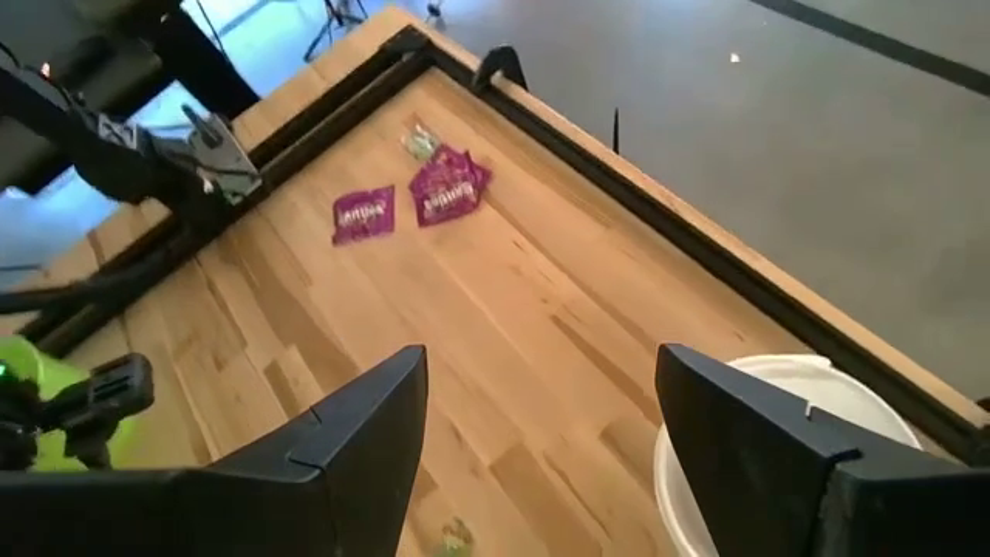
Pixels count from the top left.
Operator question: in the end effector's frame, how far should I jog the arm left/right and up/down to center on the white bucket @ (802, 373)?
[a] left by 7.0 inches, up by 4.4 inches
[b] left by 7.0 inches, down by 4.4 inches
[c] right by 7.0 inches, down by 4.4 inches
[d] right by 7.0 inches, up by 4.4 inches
c
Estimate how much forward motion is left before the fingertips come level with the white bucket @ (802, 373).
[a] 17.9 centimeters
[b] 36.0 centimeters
a
